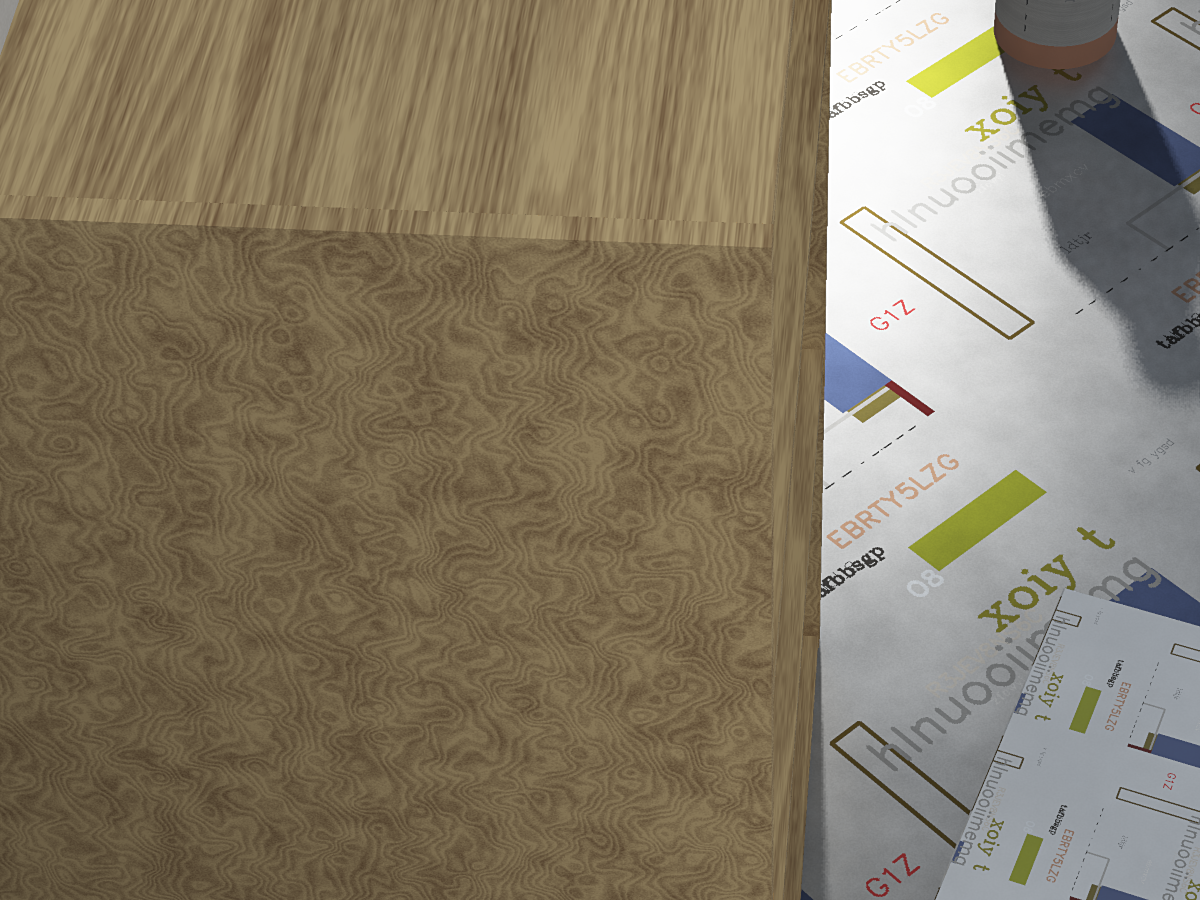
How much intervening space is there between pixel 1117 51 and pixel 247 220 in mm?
930

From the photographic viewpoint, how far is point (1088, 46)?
58.28 inches

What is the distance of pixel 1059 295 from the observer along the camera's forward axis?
1.371 meters

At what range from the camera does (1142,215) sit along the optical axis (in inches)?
55.41

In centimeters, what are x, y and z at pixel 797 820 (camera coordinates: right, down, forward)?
(8.0, 14.9, 115.6)

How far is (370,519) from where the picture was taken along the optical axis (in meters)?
0.714

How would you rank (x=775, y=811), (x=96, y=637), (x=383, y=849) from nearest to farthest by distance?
(x=96, y=637) < (x=383, y=849) < (x=775, y=811)

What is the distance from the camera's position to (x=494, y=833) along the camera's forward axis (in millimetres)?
805

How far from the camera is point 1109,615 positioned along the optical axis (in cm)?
115.3

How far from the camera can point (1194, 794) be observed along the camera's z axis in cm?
109.0

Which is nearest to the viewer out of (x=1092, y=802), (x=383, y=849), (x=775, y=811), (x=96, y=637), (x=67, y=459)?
(x=67, y=459)

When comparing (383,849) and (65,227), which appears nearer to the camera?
(65,227)

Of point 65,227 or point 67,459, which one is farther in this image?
point 67,459

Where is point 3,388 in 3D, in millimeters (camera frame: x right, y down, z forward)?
(-144, -15, 693)

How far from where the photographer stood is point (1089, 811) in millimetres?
1087

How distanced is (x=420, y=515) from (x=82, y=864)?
0.644ft

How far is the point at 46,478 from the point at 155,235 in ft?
0.306

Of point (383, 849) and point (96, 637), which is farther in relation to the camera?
point (383, 849)

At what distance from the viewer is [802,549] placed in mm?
1028

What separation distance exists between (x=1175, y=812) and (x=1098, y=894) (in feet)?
0.162

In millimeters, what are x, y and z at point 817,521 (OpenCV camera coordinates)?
(89, 29, 1169)

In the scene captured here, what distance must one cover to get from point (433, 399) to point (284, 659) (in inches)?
4.41

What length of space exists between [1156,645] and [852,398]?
0.781 feet
